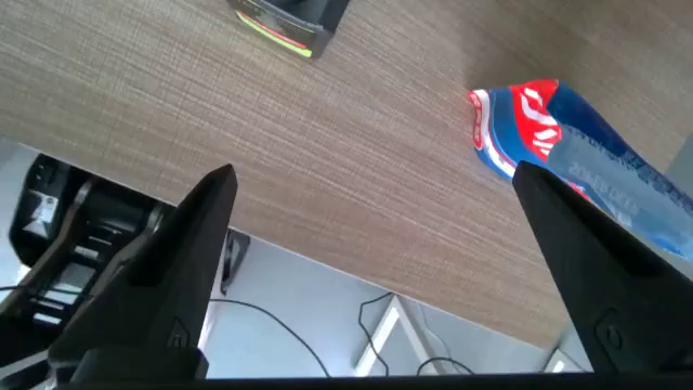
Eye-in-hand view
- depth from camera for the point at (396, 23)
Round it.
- It's 26 centimeters away.
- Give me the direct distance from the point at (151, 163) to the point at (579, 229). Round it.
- My estimate is 26 centimeters.
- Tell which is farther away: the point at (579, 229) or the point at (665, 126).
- The more distant is the point at (665, 126).
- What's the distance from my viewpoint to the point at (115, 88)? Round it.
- It's 24 centimeters away.
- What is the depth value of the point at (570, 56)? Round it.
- Close to 28 centimeters.
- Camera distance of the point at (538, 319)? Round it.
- That's 35 centimeters.
